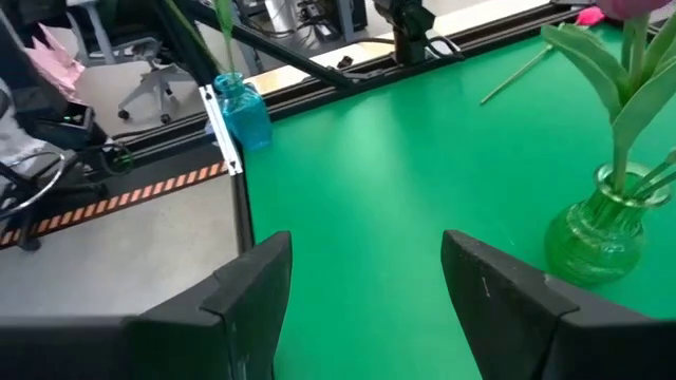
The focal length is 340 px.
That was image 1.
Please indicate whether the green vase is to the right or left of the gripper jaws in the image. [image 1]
Right.
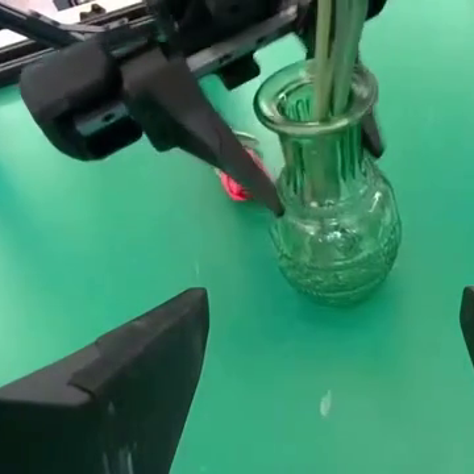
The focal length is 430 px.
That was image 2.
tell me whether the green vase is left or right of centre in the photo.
Right.
